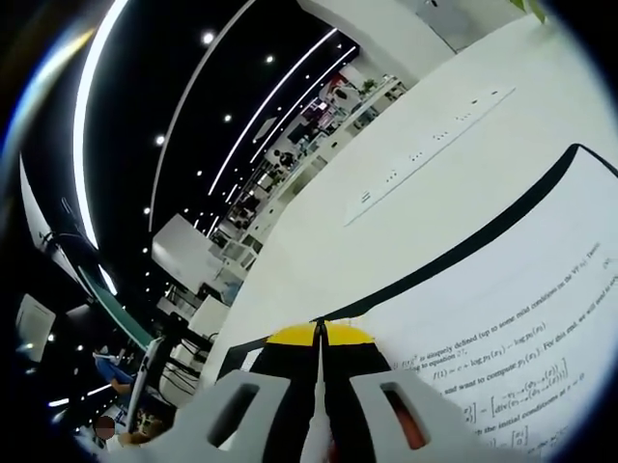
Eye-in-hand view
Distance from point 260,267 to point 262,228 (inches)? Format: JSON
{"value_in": 88.5}

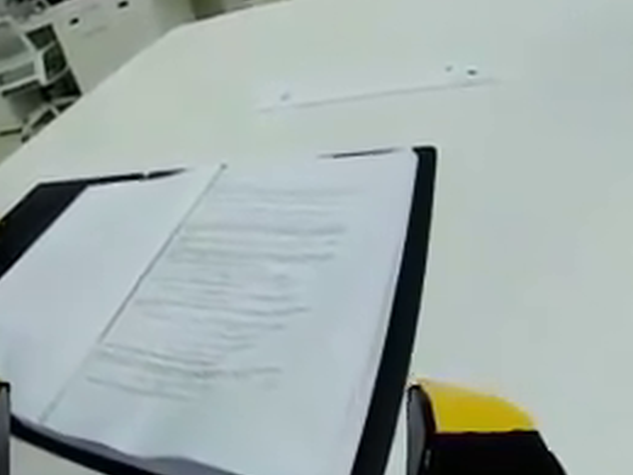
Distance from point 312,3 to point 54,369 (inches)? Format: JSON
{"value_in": 36.1}

